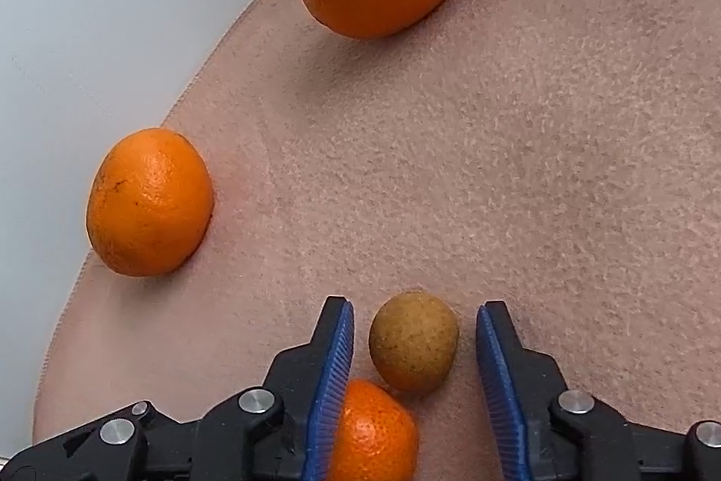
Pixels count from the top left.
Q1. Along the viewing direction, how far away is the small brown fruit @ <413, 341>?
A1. 11cm

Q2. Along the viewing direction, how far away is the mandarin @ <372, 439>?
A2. 10cm

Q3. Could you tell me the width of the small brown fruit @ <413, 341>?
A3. 2cm

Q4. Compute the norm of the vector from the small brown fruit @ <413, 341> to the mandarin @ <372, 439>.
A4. 3cm

